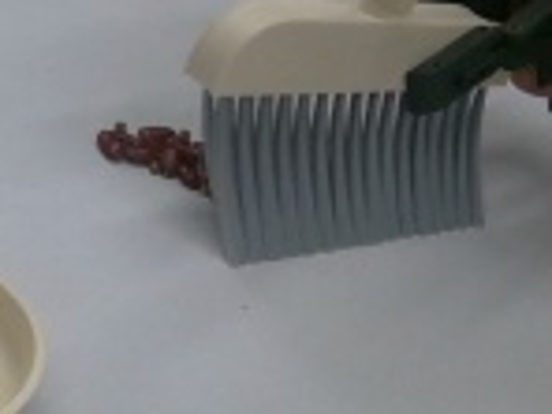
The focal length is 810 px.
shallower of pixel (50, 9) and pixel (468, 386) ... Pixel (468, 386)
distance from camera to the bristles at (341, 162) ... 34.6 cm
Euclidean pixel (27, 27)–the bristles at (341, 162) ... 17.4 cm
viewer distance to pixel (356, 39) ... 31.8 cm
